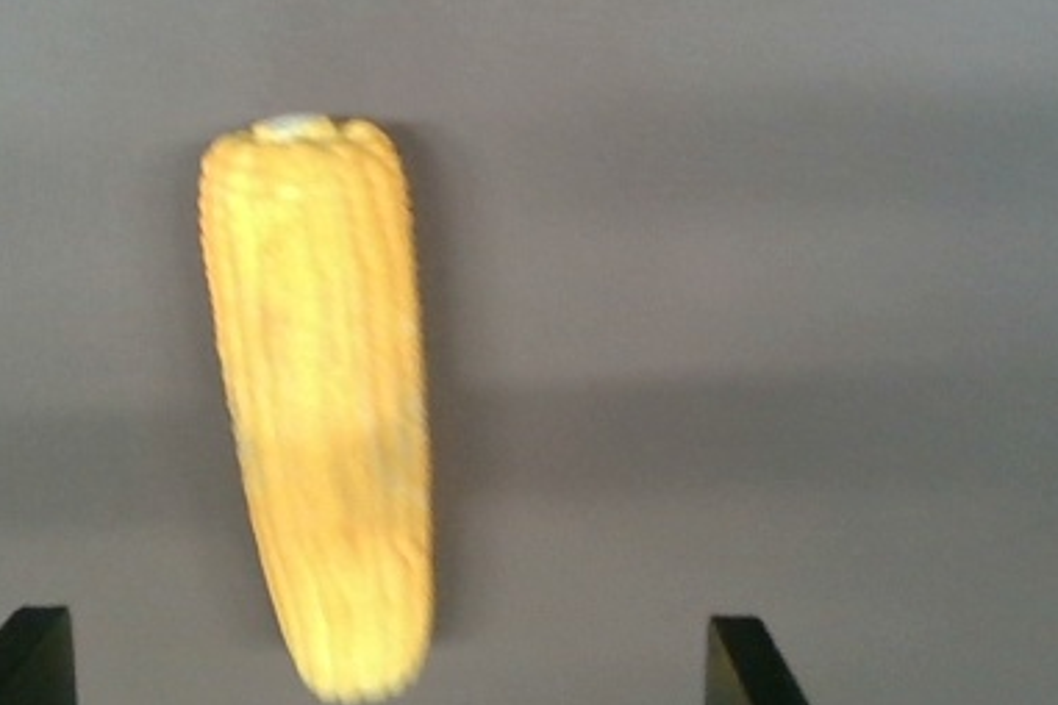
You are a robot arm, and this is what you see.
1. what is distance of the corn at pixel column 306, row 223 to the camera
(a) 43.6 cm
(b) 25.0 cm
b
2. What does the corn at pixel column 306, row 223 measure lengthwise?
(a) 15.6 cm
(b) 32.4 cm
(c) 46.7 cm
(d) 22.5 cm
a
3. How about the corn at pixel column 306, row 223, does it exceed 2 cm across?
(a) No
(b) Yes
b
